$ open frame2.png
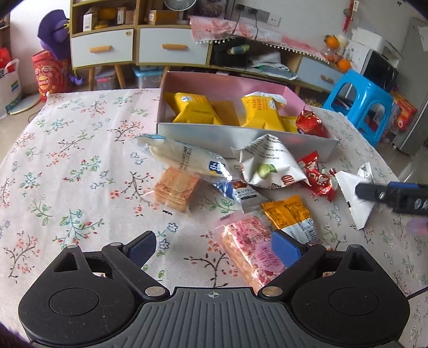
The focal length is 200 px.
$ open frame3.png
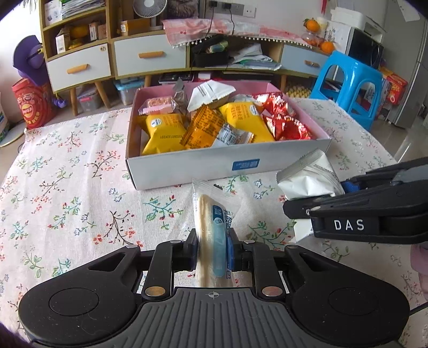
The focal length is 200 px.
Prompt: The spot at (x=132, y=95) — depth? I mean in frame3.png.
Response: Looks like 98.5cm.

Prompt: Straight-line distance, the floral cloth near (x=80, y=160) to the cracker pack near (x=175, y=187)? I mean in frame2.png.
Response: About 13.9cm apart.

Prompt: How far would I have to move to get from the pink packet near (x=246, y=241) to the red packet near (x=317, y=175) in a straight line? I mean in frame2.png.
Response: roughly 12.7cm

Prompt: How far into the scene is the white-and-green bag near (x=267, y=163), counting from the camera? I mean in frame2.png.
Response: It's 18.6cm away.

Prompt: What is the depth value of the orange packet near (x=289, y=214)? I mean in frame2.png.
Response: 18.6cm from the camera.

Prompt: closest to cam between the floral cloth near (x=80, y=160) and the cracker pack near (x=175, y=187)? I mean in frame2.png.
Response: Closer: the cracker pack

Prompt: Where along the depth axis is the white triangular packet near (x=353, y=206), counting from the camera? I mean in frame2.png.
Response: Maybe 19.6cm.

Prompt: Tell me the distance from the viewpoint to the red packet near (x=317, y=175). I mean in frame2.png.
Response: Around 21.2cm.

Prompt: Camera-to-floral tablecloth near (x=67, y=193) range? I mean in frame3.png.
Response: I'd say 20.3cm.

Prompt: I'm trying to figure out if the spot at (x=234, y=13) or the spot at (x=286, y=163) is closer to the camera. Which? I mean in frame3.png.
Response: Pretty sure it's the spot at (x=286, y=163).

